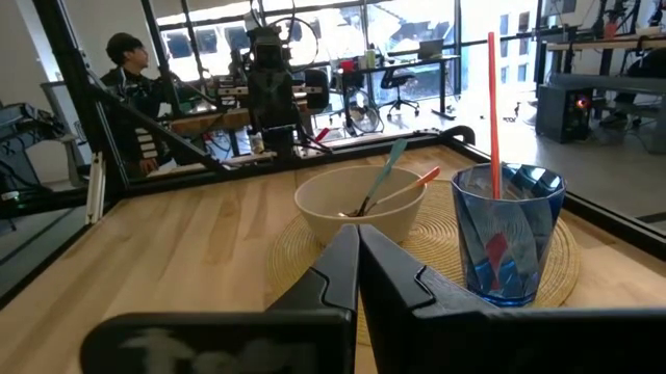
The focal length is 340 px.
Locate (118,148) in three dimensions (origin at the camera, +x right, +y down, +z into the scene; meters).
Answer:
(-0.447, -0.079, 0.696)

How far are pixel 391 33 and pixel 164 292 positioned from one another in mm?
4862

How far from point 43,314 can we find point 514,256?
50.4 cm

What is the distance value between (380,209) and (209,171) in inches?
17.87

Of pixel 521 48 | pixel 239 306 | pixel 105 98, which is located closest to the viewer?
pixel 239 306

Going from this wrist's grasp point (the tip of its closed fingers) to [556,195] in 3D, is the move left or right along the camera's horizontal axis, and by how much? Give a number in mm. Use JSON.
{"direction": "right", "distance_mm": 160}

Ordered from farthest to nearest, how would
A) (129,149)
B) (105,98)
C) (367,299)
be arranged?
(129,149)
(105,98)
(367,299)

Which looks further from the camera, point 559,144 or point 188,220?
point 559,144

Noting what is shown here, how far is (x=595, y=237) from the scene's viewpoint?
1.270 feet

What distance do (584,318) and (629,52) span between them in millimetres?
4314

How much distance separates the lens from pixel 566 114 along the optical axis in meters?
3.206

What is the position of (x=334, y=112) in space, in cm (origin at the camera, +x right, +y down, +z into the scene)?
(1.8, -101.2, 466.8)

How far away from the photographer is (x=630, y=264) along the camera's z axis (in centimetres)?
33.9

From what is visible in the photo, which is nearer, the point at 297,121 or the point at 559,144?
the point at 297,121

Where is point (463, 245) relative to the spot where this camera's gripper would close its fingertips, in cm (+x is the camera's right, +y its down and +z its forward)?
(11.1, 3.7, 20.4)

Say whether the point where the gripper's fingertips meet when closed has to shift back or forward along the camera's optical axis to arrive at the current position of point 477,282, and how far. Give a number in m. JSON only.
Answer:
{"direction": "forward", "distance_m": 0.203}

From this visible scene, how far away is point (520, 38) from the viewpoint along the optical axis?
4428 mm

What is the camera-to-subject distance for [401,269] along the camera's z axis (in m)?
0.074

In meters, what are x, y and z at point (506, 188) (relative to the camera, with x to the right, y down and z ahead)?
(0.169, 0.003, 0.328)

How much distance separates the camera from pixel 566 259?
1.164 feet

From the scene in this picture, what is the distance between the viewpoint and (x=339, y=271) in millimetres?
73

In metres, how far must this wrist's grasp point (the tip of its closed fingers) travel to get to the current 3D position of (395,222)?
0.276

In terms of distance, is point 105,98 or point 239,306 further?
point 105,98

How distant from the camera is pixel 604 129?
11.314 feet

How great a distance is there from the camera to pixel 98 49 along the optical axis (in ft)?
12.074

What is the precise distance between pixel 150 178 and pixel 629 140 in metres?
3.988

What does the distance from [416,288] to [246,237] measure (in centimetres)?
46.0
